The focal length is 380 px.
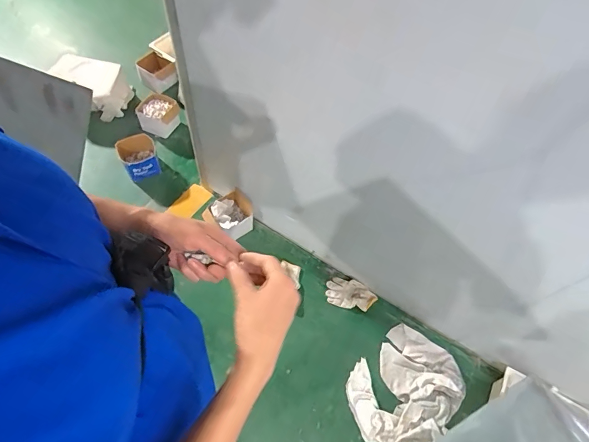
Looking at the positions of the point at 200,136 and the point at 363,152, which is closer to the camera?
the point at 363,152

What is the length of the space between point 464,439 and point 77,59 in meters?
1.978

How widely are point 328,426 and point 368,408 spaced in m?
0.141

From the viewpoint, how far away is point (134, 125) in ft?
5.688

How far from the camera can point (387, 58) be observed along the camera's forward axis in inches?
25.86

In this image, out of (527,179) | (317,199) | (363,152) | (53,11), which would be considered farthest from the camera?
(53,11)

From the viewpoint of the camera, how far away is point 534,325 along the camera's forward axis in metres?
1.064

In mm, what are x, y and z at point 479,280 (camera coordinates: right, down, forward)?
(515, 166, 1067)

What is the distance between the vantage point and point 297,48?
75.4 centimetres

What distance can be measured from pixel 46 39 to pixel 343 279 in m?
1.992

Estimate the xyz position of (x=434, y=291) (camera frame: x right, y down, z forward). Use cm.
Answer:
(44.9, 22.5, 122.7)

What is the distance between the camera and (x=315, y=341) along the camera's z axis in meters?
1.353

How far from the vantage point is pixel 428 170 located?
0.825 metres

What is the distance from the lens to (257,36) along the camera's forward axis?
800mm

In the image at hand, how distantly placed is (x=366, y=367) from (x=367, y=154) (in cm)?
77.8

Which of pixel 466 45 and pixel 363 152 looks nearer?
pixel 466 45

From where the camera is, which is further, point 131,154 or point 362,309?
point 131,154

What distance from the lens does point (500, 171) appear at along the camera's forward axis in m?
0.734

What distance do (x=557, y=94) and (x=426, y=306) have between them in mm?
893

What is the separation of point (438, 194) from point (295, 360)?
77.5cm

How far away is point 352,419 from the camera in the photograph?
1.220 metres

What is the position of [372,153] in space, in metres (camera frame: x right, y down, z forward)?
(0.179, -0.156, 0.881)

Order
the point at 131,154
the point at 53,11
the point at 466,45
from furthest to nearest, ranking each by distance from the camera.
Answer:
the point at 53,11 → the point at 131,154 → the point at 466,45
